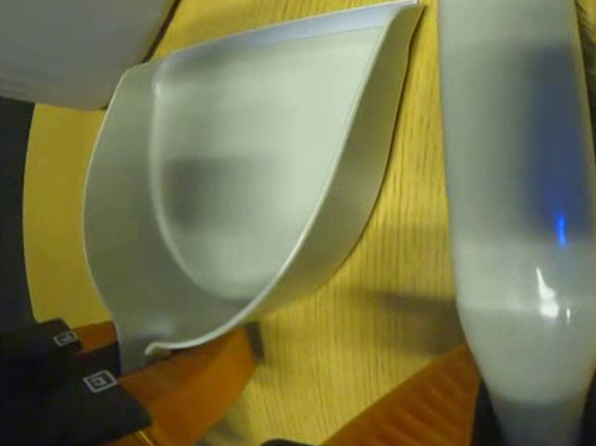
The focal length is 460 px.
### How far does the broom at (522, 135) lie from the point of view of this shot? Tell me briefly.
The distance between the lens and the broom at (522, 135) is 83 millimetres.

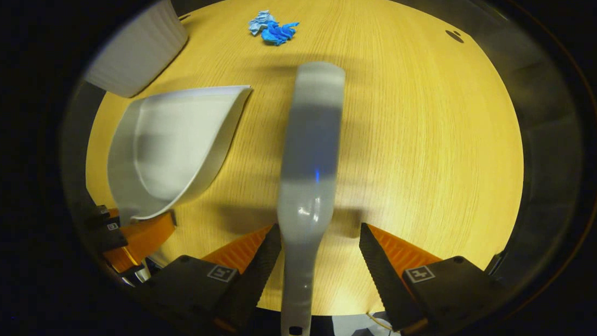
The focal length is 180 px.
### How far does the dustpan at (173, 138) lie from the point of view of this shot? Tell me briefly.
The distance between the lens and the dustpan at (173, 138) is 164 millimetres.

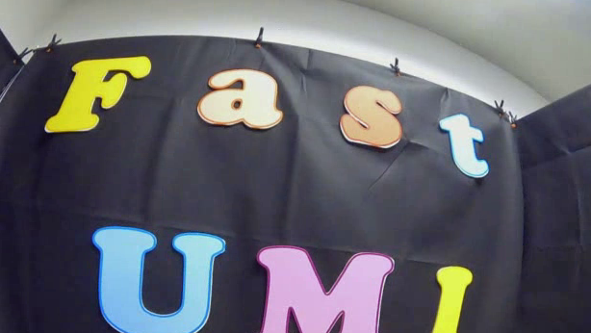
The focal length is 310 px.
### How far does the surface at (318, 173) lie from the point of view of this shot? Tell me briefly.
The distance between the lens and the surface at (318, 173) is 643 millimetres.

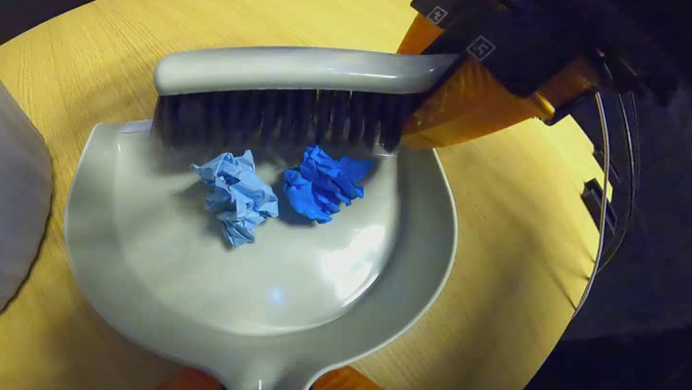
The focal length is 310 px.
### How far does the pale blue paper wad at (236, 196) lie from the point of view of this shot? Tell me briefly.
The distance between the lens and the pale blue paper wad at (236, 196) is 127 millimetres.

